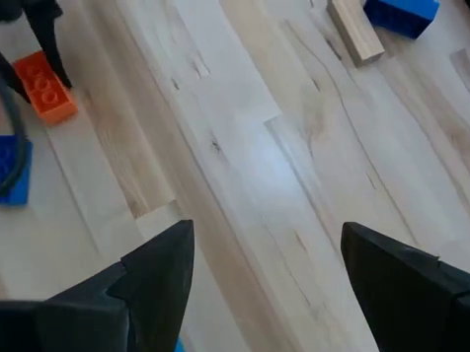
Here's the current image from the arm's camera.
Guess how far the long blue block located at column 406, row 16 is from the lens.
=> 30.4 centimeters
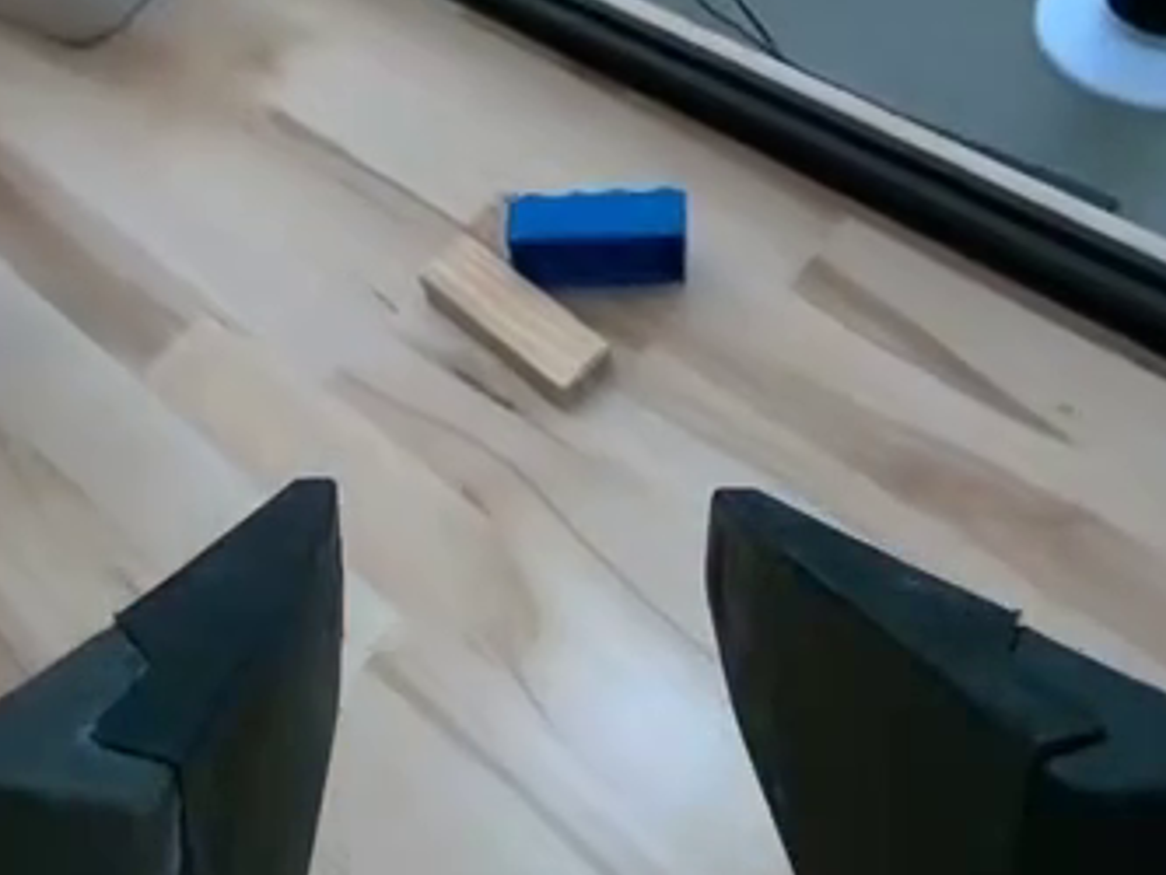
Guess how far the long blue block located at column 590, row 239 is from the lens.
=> 40.4 centimeters
